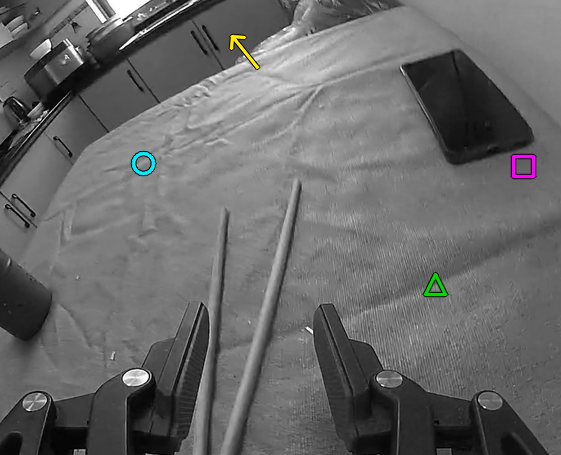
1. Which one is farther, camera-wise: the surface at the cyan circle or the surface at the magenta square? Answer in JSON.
{"value": "surface at the cyan circle"}
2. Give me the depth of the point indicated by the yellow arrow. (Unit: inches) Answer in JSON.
{"value_in": 52.5}
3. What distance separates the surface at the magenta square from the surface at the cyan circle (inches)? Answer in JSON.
{"value_in": 17.6}
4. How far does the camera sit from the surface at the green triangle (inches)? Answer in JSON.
{"value_in": 7.1}
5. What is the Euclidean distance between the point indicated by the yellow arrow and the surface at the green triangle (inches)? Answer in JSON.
{"value_in": 57.9}
